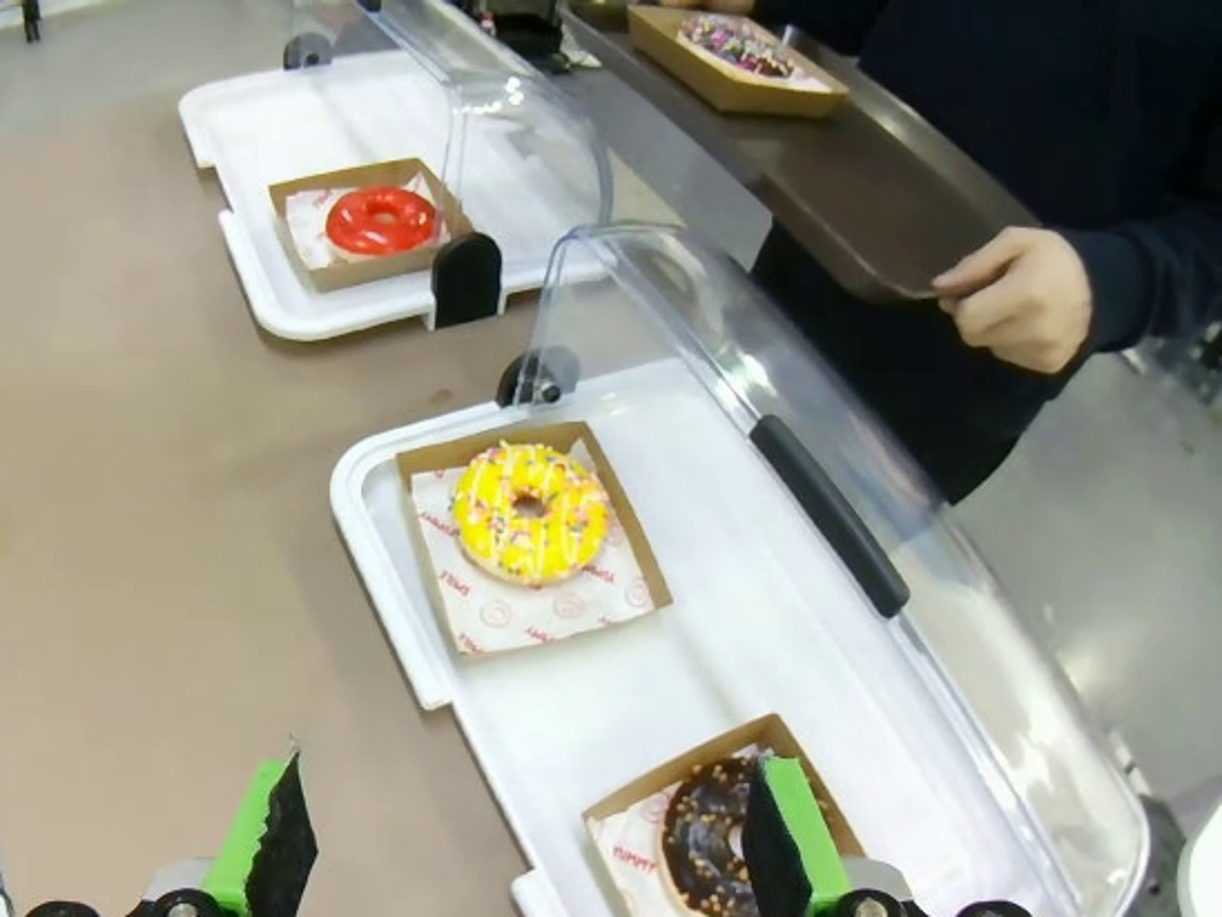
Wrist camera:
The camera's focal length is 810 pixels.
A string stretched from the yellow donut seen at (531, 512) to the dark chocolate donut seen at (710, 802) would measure 7.8 in.
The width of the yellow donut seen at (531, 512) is 3.6 in.
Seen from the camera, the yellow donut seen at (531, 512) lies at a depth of 18.8 in.
